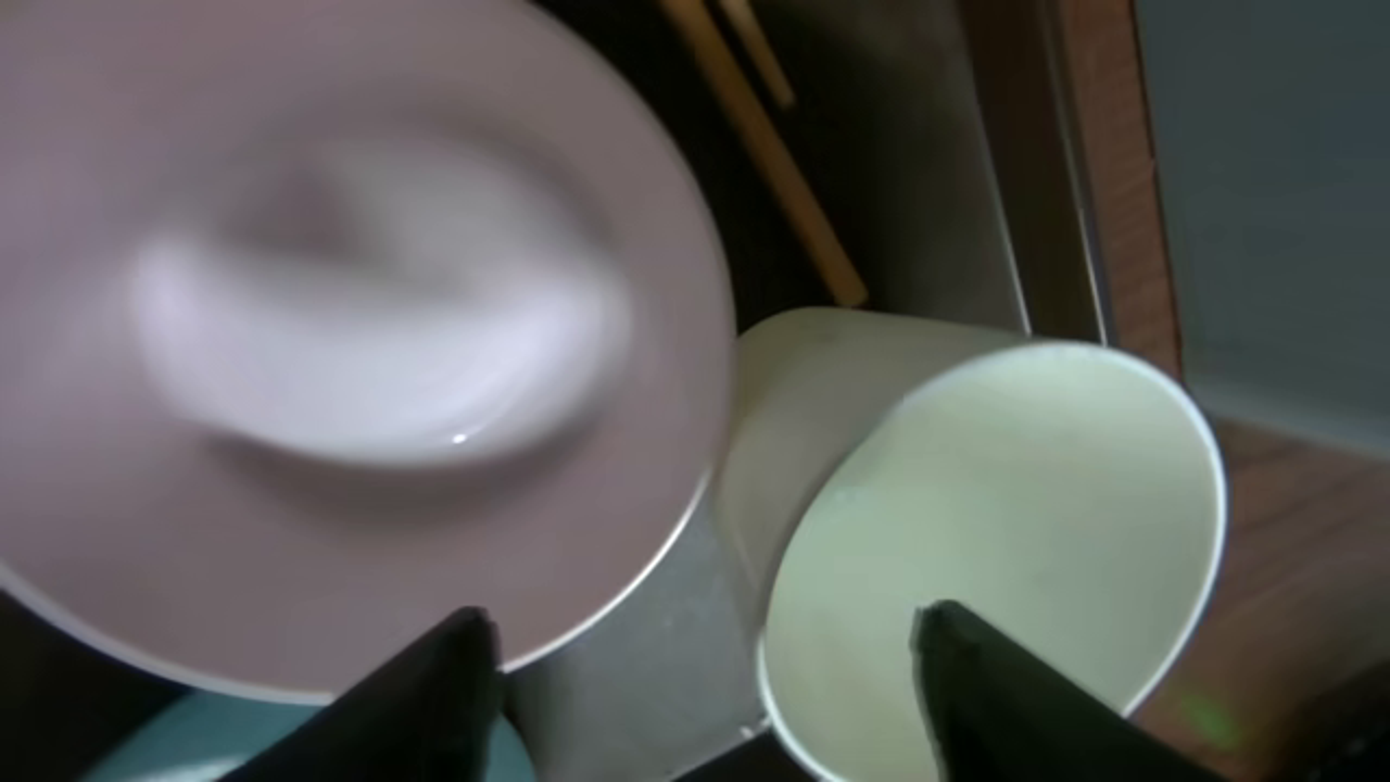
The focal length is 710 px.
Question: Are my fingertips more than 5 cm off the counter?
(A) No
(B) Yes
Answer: B

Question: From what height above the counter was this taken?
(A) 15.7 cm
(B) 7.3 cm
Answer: A

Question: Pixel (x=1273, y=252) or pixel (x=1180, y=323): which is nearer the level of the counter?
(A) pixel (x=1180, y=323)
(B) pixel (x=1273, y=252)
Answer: A

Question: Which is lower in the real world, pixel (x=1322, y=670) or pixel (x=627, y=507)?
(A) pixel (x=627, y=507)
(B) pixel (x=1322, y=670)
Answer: B

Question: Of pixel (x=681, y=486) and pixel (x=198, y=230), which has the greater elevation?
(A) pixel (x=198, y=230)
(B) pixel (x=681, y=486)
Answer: B

